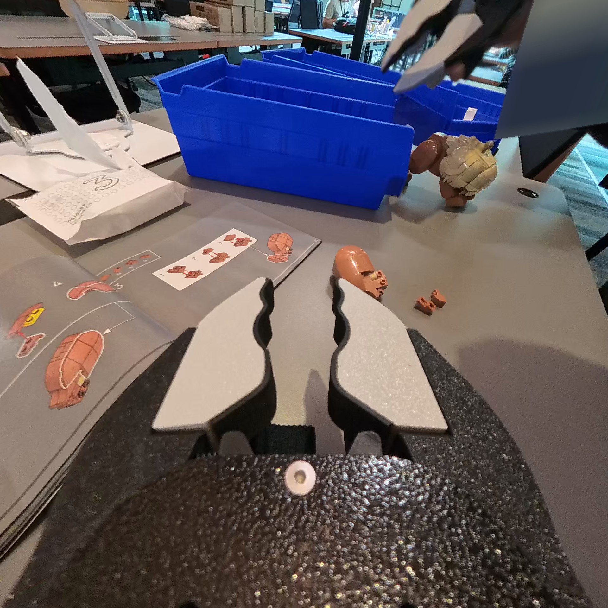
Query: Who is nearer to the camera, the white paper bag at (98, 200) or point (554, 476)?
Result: Looks like point (554, 476).
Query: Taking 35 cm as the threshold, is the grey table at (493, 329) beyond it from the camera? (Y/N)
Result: N
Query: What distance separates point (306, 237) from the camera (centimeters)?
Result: That's 28.8 cm.
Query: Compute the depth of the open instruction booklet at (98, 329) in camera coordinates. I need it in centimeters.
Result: That's 14.8 cm.
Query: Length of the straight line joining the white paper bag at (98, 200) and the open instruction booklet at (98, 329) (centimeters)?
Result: Around 16.7 cm, point to point.
